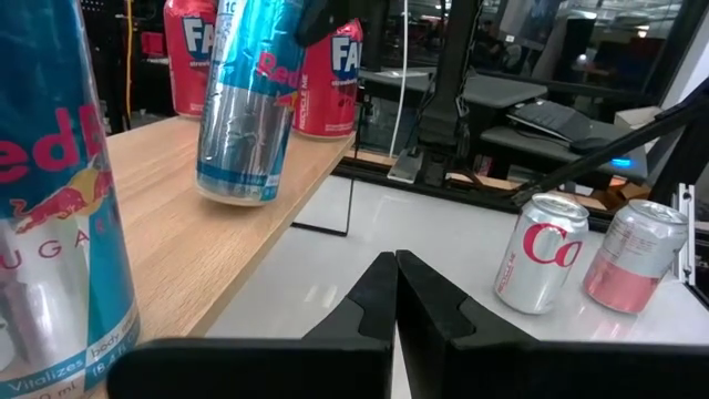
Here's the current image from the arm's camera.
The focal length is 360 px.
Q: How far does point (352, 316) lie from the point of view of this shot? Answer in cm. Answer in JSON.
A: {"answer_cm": 6.6}
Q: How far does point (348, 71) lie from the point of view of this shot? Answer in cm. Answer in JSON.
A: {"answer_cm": 34.4}
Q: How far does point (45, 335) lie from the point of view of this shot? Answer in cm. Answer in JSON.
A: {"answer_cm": 9.3}
